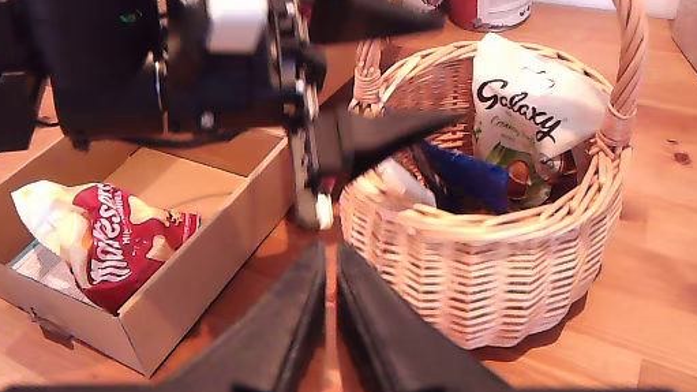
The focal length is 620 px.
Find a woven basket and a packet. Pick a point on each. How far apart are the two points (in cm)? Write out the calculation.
Woven basket: at (497, 279), depth: about 35.5 cm
Packet: at (539, 108), depth: about 43.2 cm
Gap across the image: about 11.3 cm
Depth gap = 43.2 - 35.5 = 7.7 cm
Total distance = sqrt(gap across the image^2 + depth gap^2) = sqrt(11.3^2 + 7.7^2) = 13.7 cm
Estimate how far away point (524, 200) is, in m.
0.45
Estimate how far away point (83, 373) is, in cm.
43.9
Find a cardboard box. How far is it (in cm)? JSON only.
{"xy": [182, 183], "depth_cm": 59.2}
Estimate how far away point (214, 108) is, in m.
0.30
